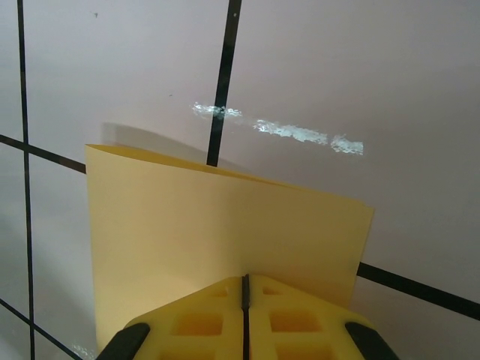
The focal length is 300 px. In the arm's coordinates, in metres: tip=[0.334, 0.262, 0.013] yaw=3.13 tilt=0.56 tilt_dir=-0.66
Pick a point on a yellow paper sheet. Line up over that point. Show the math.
Yellow paper sheet: pixel (178, 225)
Where the gripper would land: (248, 289)
Error right in the picture ≈ -0.022 m
Error up in the picture ≈ 0.021 m
Picture right, in the arm's axes = (cos(yaw), sin(yaw)) = (cos(3.13), sin(3.13)) = (-1.000, 0.012)
Picture up, in the arm's axes = (-sin(yaw), cos(yaw)) = (-0.012, -1.000)
Move = error right × picture right + error up × picture up = -0.022 × (-1.000, 0.012) + 0.021 × (-0.012, -1.000) = (0.022, -0.021) m
Target = tip + move = (0.334, 0.262) + (0.022, -0.021) = (0.356, 0.241) m
Length of the move = √(0.022² + (-0.021)²) = 0.030 m
Lined up to begin with (within 0.02 m)? 0.030 ≥ 0.02, so no
